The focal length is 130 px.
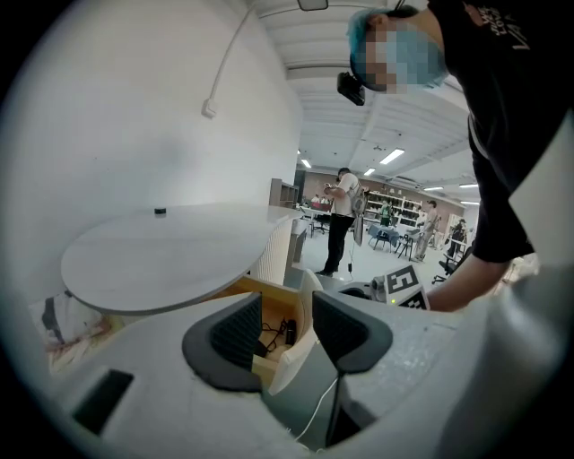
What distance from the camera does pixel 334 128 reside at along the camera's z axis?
268.6 centimetres

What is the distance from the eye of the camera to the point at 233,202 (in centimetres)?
101.5

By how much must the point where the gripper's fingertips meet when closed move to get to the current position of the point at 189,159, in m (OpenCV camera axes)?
(-0.514, -0.404, 0.463)

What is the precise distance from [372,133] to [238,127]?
3097mm

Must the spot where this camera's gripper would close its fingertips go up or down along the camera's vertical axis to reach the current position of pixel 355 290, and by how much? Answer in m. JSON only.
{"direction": "down", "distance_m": 0.083}

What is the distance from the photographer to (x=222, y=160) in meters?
0.80

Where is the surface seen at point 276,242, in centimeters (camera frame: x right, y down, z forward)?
(-7.6, 10.6, 92.0)

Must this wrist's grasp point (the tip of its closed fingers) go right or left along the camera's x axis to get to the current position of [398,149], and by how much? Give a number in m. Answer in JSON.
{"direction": "right", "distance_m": 2.359}

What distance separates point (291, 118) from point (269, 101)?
0.74m

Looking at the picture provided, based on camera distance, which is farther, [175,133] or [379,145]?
[379,145]

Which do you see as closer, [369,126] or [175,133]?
[175,133]

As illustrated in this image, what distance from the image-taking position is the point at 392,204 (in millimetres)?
4394

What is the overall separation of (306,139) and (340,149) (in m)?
1.14

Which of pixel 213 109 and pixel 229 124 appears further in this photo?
pixel 229 124

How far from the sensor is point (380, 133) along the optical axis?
7.586ft

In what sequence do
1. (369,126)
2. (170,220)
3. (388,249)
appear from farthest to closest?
(388,249), (369,126), (170,220)

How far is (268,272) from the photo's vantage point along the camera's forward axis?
3.220 ft

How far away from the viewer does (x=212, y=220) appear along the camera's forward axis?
0.47 meters

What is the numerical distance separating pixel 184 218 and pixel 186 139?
1.402 feet

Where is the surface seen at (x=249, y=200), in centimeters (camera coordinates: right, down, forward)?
(-35.3, -24.8, 122.9)

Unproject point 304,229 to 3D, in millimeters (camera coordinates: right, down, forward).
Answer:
(248, 31, 2022)

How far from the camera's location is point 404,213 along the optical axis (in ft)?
13.95

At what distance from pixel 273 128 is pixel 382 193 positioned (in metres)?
4.94

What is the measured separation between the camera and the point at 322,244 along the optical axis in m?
3.53

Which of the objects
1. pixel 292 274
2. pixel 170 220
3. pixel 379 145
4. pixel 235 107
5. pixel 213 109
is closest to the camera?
pixel 170 220

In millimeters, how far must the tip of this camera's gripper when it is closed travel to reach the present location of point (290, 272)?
1718

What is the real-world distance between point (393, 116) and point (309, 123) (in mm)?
1749
